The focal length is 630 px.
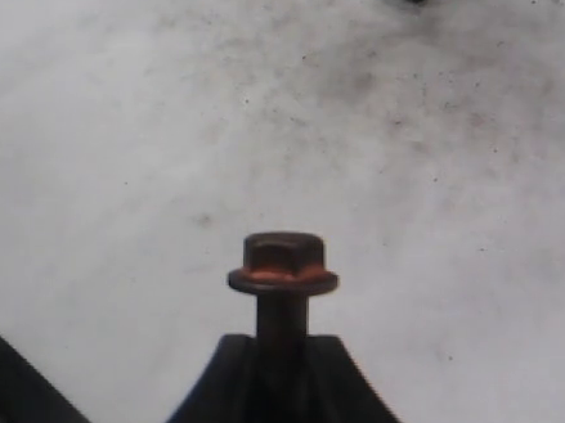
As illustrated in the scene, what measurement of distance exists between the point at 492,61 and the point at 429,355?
0.640 feet

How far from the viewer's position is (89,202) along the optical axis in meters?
0.405

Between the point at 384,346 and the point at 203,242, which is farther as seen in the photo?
the point at 203,242

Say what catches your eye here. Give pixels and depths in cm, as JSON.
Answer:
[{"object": "copper-coloured flanged hex-head bolt", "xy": [282, 271], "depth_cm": 11.0}]

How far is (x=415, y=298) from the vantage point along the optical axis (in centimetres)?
32.8

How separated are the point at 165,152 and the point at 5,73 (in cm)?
16.6

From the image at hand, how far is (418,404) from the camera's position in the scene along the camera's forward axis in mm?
300

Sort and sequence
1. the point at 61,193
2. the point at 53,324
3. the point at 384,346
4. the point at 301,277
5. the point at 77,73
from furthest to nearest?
the point at 77,73
the point at 61,193
the point at 53,324
the point at 384,346
the point at 301,277

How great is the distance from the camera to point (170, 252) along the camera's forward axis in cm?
37.3

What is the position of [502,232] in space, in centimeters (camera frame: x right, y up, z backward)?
(11.7, -1.1, -33.7)

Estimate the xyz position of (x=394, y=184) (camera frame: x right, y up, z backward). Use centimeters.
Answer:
(6.5, 1.6, -36.6)

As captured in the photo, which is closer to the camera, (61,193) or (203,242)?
(203,242)

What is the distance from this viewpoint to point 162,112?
43.2 cm

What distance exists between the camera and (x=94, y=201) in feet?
1.327

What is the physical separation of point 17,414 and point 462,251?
0.251 m

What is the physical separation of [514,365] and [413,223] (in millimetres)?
91

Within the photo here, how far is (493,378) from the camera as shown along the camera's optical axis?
0.300 meters

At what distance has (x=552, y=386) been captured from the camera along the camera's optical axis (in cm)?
29.3
